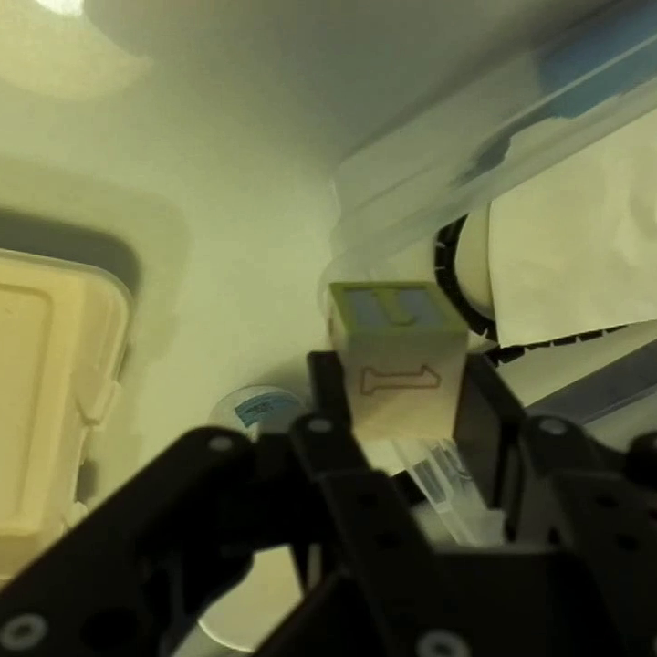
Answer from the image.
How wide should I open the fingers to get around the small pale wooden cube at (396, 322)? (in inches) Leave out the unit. 1.1
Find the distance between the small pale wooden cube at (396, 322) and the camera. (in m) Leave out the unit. 0.158
